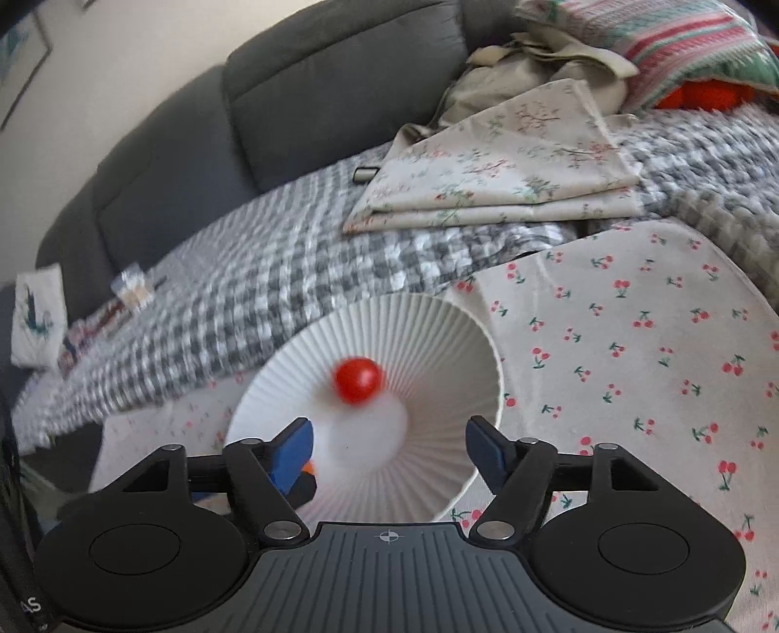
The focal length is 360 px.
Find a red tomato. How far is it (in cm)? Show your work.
Location: (358, 377)
Endpoints: (337, 392), (378, 365)
Span in the image = sqrt((378 - 337)**2 + (392 - 365)**2) = 49 px
Physical span ~ 3.8 cm
Depth = focal length * physical span / span in the image = 360 * 3.8 / 49 = 27.9 cm
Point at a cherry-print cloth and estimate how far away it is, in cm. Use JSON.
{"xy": [634, 337], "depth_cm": 21.0}
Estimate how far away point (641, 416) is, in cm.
17.7
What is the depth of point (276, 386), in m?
0.301
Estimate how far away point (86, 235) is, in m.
0.863
